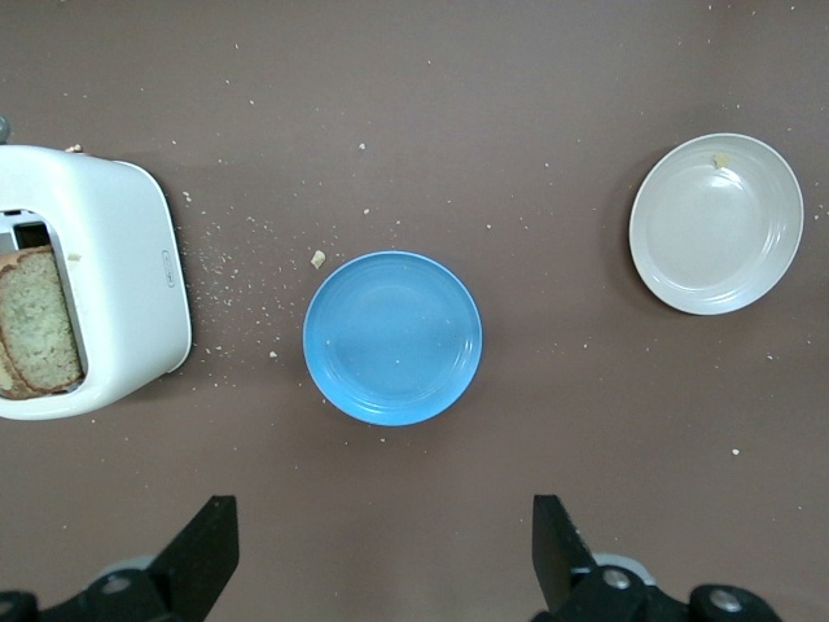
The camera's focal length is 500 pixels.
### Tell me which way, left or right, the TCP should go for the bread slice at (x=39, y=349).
left

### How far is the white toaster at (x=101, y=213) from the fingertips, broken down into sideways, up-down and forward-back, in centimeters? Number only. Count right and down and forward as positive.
[-25.4, -12.6, 26.2]

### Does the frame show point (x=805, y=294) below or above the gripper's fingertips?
Above.

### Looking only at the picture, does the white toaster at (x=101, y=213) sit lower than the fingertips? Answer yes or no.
No.

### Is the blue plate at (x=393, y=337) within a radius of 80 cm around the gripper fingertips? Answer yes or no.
Yes.

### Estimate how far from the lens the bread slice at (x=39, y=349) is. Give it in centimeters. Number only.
40.7

